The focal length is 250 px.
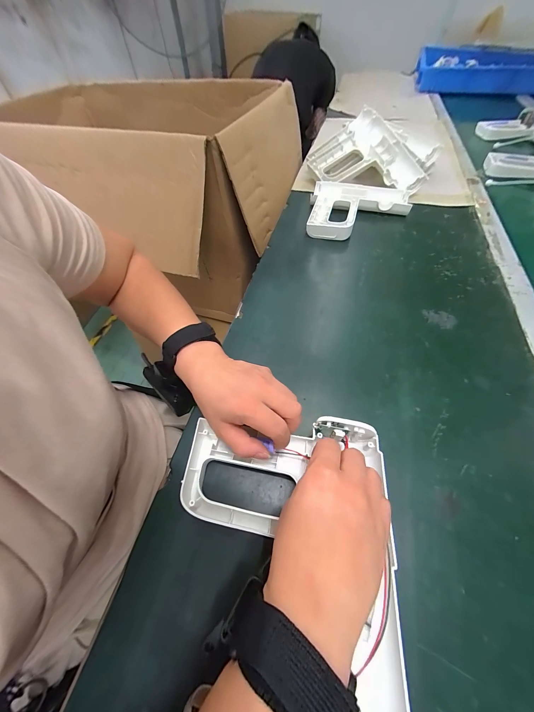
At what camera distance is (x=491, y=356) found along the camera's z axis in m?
0.331

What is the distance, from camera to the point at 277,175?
50.6 cm

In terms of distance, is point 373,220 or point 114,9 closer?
point 373,220

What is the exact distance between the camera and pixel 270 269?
0.434 m

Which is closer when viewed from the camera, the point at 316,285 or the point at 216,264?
the point at 316,285

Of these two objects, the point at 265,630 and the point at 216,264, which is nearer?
the point at 265,630

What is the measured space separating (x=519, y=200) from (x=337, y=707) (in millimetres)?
983

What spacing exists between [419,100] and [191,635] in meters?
1.819

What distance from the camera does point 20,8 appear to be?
1.099 m

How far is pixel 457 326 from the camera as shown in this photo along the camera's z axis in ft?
1.191

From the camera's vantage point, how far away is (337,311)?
1.228ft

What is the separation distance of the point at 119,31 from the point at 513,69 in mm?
2078

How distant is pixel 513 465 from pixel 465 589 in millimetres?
128

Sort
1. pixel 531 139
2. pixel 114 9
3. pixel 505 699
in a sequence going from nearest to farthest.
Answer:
pixel 505 699, pixel 531 139, pixel 114 9

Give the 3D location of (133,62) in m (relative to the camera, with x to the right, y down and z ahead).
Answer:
(-0.824, -1.805, 1.526)

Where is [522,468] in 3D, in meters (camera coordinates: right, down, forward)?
(0.258, 0.113, 0.251)

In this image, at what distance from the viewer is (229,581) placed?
0.212m

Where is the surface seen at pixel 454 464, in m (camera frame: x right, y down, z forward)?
(0.195, 0.112, 0.258)

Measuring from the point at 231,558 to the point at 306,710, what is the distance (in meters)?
0.133

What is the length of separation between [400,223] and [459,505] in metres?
0.529

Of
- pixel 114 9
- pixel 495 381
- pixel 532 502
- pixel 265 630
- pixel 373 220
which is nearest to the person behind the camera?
pixel 265 630

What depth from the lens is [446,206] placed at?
0.556m

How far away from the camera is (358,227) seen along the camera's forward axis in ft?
1.694
